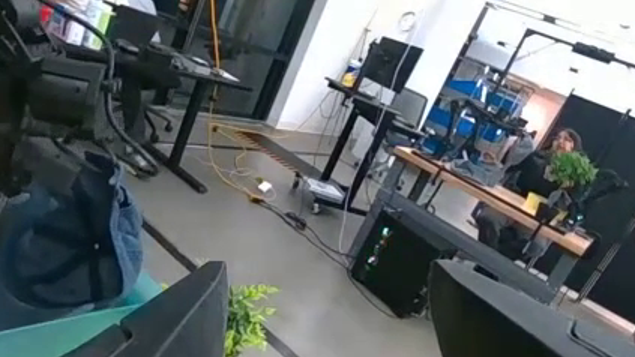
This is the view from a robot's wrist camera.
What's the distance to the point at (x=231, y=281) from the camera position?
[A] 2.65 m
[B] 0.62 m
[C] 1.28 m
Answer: A
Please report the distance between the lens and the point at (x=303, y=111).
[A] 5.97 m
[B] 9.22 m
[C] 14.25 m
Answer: A
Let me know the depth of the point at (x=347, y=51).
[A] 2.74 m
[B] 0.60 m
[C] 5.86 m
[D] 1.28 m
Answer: C
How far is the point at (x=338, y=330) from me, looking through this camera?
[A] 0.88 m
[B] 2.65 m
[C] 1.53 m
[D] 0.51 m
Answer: B
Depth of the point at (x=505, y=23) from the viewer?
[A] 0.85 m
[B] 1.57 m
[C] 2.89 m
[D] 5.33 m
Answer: D
